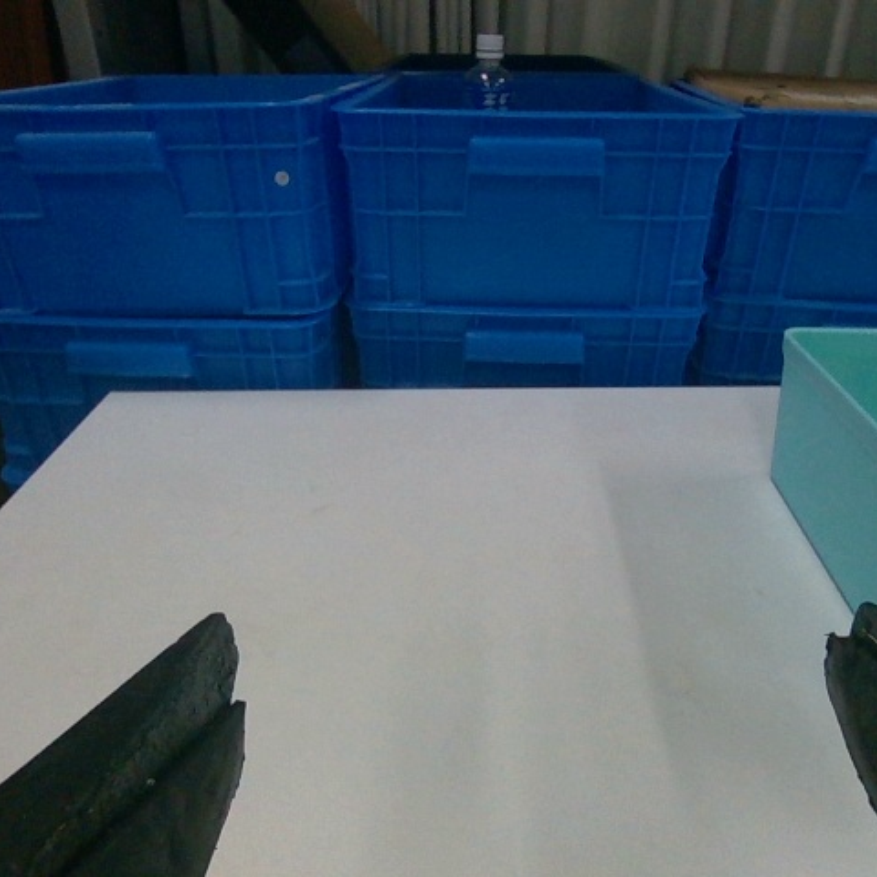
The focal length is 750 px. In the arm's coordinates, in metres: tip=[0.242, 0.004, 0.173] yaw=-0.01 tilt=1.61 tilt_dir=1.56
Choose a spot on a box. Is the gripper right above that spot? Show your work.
Box: at (866, 457)
Going straight down, the gripper lands: below the image
Gap right in the image ≈ 0.183 m
Gap up in the image ≈ 0.244 m
Image right, in the arm's axes = (cos(yaw), sin(yaw)) = (cos(-0.01), sin(-0.01)) = (1.000, -0.010)
Image up, in the arm's axes = (-sin(yaw), cos(yaw)) = (0.010, 1.000)
Move = gap right · image right + gap up · image up = 0.183 · (1.000, -0.010) + 0.244 · (0.010, 1.000) = (0.185, 0.242) m
New position = tip + move = (0.242, 0.004) + (0.185, 0.242) = (0.427, 0.246) m
Length of the move = √(0.185² + 0.242²) = 0.305 m
Lined up (within 0.02 m)? 0.305 ≥ 0.02, so no
